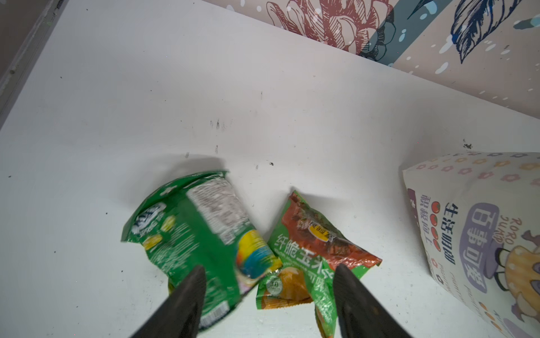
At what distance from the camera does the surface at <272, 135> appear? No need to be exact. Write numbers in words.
Thirty-one centimetres.

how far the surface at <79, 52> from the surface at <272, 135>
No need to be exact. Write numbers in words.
Twenty-nine centimetres.

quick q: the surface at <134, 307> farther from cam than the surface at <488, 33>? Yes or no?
No.

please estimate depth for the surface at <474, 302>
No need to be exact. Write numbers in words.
Twenty-three centimetres.

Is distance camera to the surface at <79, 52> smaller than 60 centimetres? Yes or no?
Yes.

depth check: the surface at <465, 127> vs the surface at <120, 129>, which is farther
The surface at <465, 127>.

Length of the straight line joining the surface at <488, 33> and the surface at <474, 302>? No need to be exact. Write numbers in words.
Forty-five centimetres.

